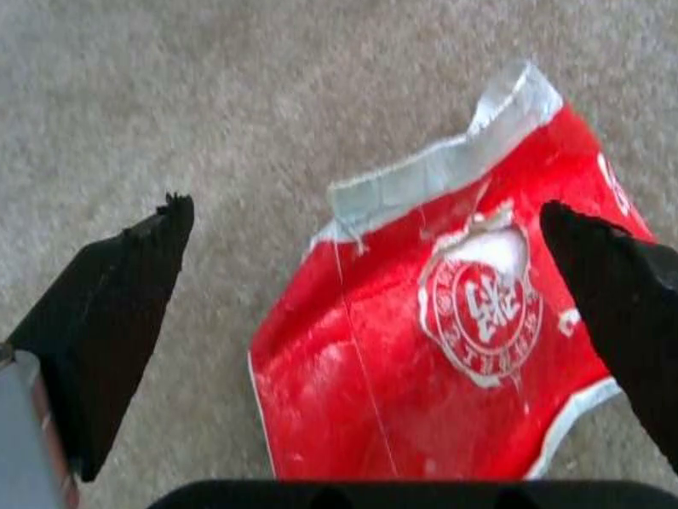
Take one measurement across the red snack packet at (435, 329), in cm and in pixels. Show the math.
True size ≈ 14.4 cm
Edge pixels: (268, 443), (628, 200)
Apparent size = √((628 - 268)² + (443 - 200)²) = 434 px
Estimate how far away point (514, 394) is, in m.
0.129
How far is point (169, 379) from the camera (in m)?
0.158
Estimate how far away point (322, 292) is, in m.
0.126
